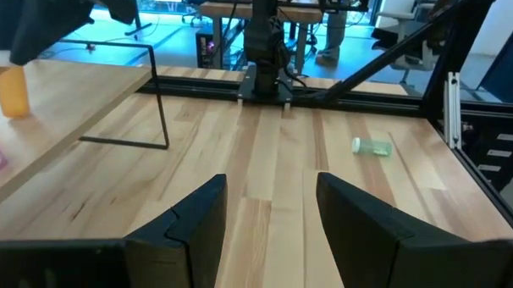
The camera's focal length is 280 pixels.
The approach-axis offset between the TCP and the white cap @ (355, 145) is 14.3 in.
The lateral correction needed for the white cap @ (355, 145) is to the right.
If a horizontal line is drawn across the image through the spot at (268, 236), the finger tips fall above it.
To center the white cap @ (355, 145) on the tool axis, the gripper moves 7.3 in right and 4.9 in down.
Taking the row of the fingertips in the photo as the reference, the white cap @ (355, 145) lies above it.
